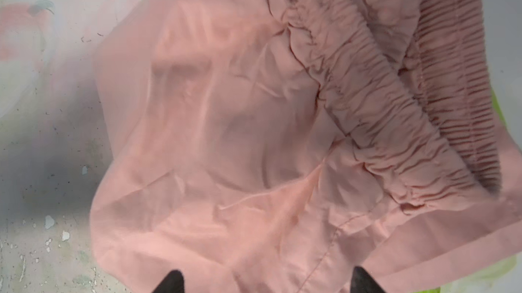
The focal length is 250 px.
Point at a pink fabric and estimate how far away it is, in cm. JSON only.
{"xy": [312, 146], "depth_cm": 14.6}
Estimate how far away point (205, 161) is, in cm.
15.3
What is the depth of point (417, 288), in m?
0.159
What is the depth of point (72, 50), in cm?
33.4
